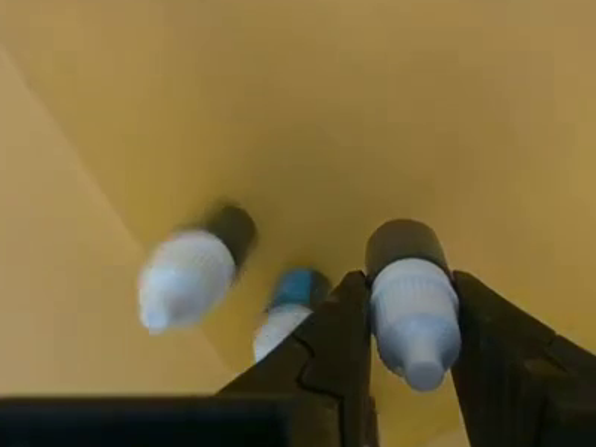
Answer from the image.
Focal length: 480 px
The distance from the camera to point (82, 364) exceeds that to point (270, 179) by 2.3 centimeters.
The actual distance between point (398, 409) and point (471, 374) is close to 7.8 centimeters.
Measured in 3D, the distance from point (270, 179) to point (82, 364) is 8.4 centimeters.
The distance between the camera and point (324, 5) comes out to 12.1 centimeters.
From where the picture was taken, point (398, 409) is about 15.4 centimeters away.
The z-distance from the camera to point (324, 282) is 14.1 centimeters.
In this photo, of point (471, 374) and point (14, 181), the more distant one is point (14, 181).
From point (14, 181) to point (324, 282) it is 9.0 centimeters.
